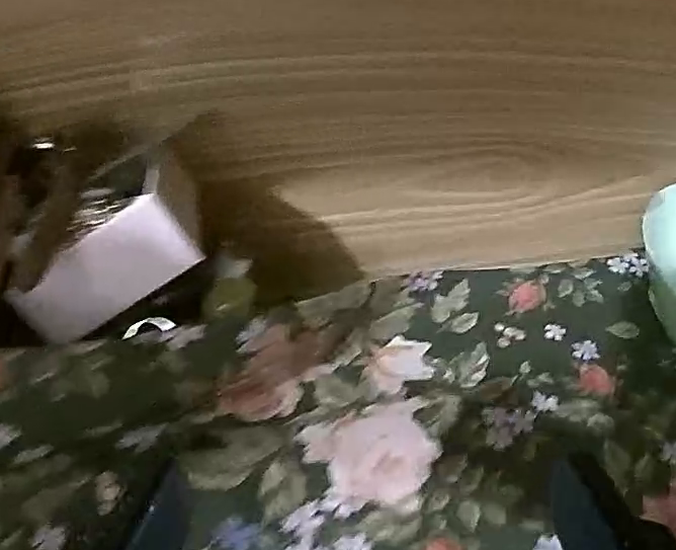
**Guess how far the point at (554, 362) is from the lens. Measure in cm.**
Roughly 29.7 centimeters.

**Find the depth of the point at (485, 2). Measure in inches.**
Roughly 9.5 inches.

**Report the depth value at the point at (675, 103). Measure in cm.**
Roughly 28.7 centimeters.

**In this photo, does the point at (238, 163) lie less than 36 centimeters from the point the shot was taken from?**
Yes.

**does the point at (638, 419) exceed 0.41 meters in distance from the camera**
No.

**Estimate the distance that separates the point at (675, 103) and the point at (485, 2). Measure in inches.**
Roughly 5.0 inches.

